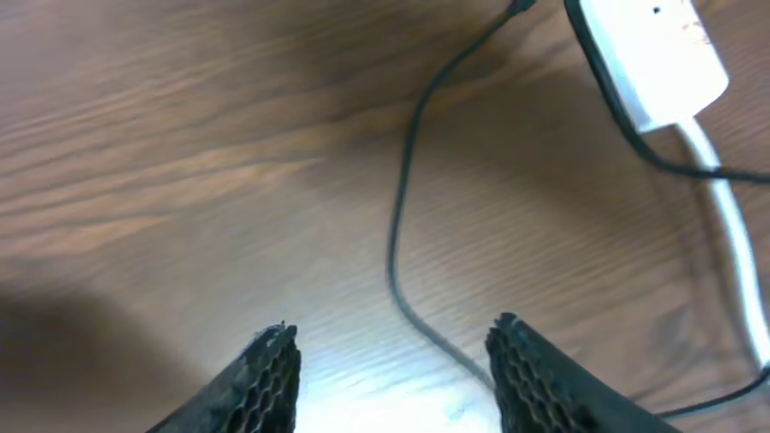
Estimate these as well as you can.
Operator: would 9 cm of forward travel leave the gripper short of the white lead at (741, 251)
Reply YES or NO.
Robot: YES
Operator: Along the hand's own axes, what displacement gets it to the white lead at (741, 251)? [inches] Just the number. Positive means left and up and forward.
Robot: -9.7, -2.4, 6.3
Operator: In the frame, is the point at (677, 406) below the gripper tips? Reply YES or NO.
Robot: YES
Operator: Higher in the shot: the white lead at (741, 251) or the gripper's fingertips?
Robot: the white lead at (741, 251)
